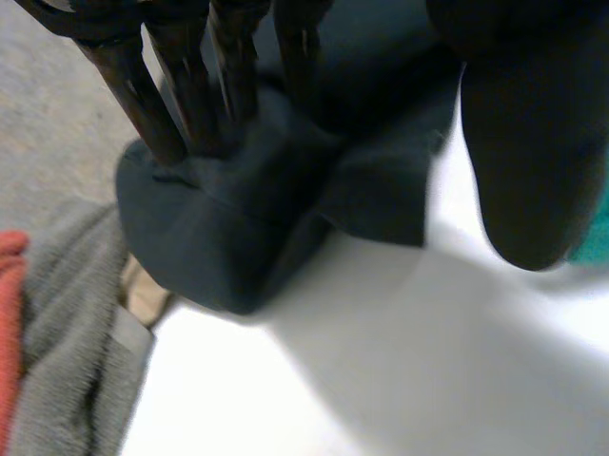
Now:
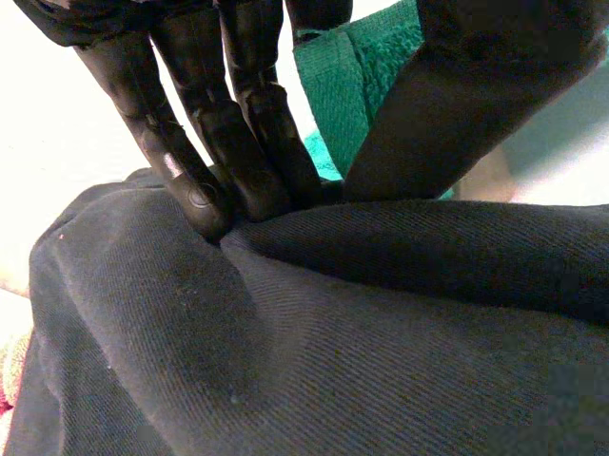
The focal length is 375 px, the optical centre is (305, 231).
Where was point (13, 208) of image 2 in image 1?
out of view
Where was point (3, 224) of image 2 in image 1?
out of view
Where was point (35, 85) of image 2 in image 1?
out of view
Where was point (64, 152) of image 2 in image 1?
out of view
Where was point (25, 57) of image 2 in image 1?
out of view
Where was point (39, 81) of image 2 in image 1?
out of view
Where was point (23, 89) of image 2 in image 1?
out of view
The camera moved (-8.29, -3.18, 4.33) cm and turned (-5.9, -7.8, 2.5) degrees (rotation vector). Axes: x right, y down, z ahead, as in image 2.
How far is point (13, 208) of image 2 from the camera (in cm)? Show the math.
Same point in image 1: out of view, so can't triangulate
Depth by eye: about 46.8 cm
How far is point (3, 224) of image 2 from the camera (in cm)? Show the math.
Same point in image 1: out of view, so can't triangulate
Depth by eye: about 47.1 cm
